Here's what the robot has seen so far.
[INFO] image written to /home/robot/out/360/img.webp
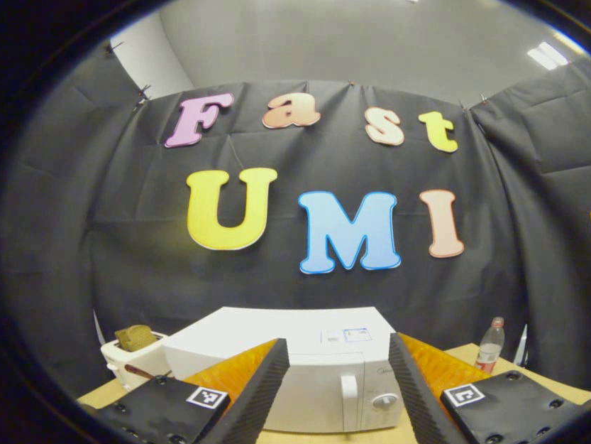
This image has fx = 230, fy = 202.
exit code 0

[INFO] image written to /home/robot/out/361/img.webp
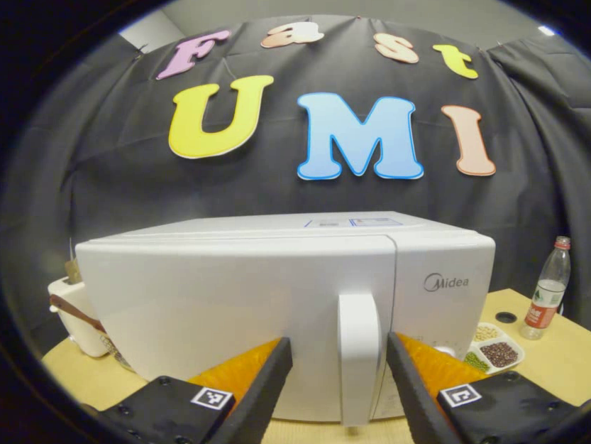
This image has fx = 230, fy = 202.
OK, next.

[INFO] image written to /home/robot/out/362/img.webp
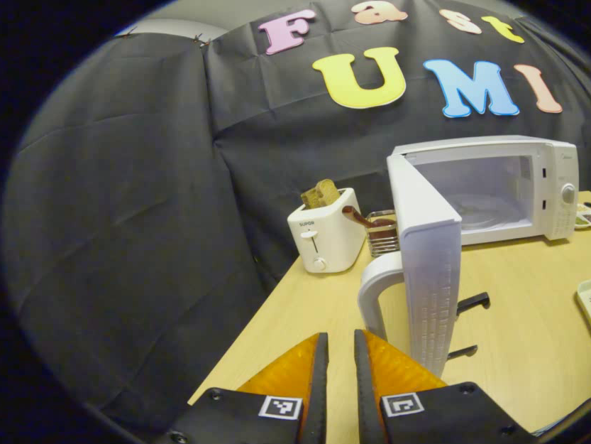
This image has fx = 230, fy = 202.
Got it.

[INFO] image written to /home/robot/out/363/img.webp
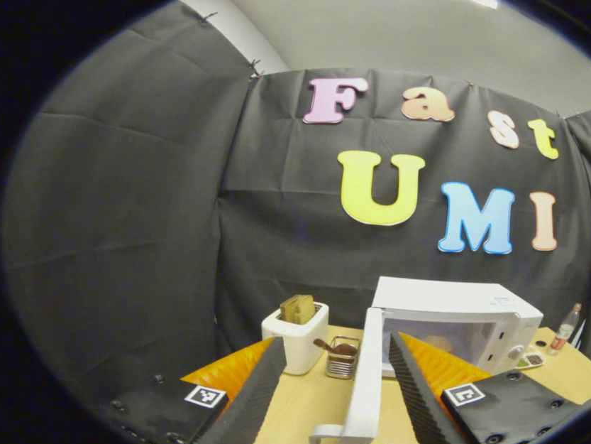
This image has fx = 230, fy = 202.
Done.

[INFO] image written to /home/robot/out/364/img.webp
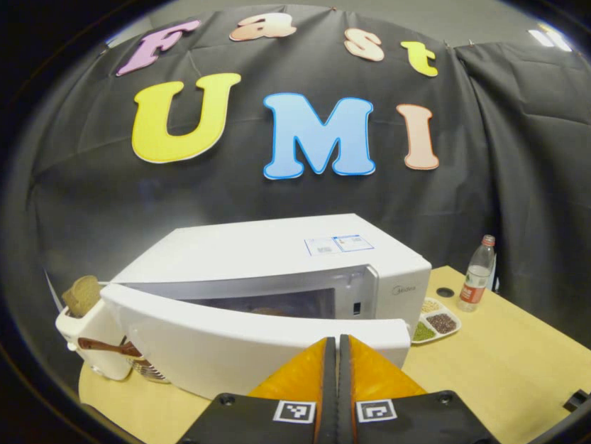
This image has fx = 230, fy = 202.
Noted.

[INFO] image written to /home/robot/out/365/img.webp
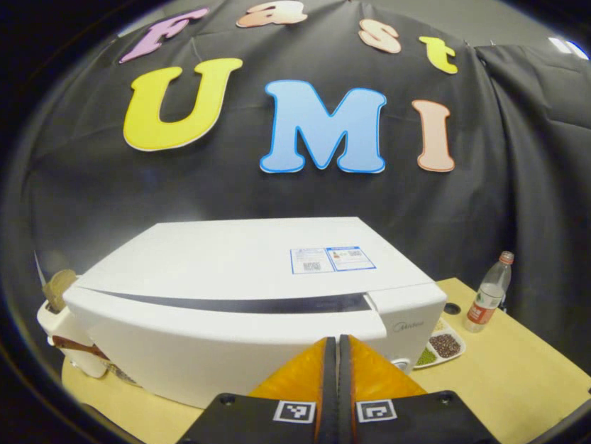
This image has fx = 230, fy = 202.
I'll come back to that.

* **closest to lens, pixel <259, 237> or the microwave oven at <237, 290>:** microwave oven at <237, 290>
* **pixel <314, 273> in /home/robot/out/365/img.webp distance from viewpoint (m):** 0.222
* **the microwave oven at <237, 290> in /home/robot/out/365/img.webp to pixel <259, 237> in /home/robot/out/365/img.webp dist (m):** 0.141
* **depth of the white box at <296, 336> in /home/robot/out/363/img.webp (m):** 0.459
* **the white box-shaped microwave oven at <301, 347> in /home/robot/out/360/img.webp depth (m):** 0.320
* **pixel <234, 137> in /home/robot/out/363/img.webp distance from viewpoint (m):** 0.980
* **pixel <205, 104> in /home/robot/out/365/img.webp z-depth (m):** 0.502
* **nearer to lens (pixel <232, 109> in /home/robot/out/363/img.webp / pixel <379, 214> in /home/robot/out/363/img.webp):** pixel <379, 214> in /home/robot/out/363/img.webp
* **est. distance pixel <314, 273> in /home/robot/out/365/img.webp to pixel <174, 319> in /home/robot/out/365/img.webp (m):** 0.144
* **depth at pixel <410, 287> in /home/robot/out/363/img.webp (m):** 0.556
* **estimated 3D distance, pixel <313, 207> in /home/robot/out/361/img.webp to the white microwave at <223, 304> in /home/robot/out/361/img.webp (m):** 0.472
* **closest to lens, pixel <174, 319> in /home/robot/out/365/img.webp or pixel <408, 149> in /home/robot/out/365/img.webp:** pixel <174, 319> in /home/robot/out/365/img.webp
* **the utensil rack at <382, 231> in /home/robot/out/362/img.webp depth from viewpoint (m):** 0.485
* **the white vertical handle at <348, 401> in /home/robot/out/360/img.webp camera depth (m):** 0.242
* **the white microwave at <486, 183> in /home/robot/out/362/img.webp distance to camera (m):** 0.395
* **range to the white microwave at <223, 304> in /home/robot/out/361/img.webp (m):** 0.140
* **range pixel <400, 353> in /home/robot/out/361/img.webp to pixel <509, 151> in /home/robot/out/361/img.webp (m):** 0.901
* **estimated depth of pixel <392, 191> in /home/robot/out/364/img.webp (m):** 0.736
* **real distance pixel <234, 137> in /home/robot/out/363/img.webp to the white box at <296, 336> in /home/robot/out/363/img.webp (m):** 0.950
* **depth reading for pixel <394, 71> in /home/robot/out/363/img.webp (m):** 0.884
